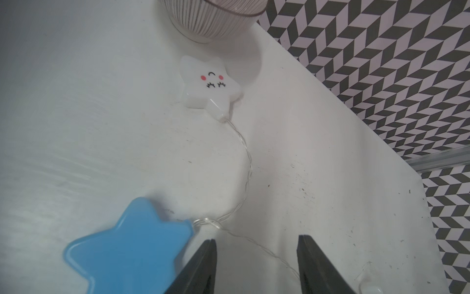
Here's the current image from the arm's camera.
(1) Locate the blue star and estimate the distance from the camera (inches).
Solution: <130, 244>, 3.8 in
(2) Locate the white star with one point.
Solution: <209, 86>
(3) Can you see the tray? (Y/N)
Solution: N
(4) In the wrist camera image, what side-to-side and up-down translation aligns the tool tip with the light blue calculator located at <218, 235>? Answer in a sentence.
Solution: I don't see a light blue calculator.
